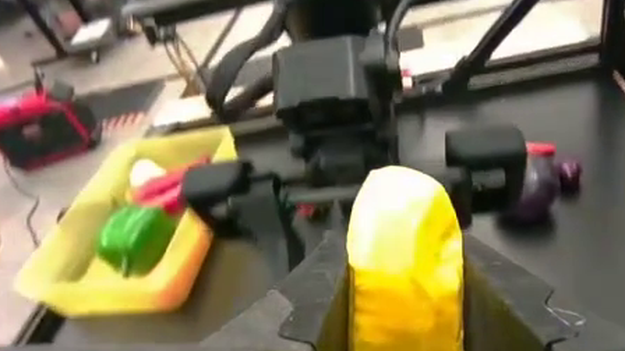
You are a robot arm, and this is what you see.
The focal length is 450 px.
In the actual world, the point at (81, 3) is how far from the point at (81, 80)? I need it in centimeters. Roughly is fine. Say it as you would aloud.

Ninety-seven centimetres.

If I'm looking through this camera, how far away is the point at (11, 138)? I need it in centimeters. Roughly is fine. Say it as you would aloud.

Two hundred sixty-nine centimetres.

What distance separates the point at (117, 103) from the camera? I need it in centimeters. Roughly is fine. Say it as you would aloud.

Three hundred twenty centimetres.

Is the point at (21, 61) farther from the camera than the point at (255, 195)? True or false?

True.

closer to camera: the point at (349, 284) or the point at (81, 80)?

The point at (349, 284).

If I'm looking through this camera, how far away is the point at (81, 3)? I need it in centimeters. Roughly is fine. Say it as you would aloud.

Four hundred twenty-three centimetres.

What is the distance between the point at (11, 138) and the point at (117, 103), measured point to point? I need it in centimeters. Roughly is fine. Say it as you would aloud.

Sixty-eight centimetres.

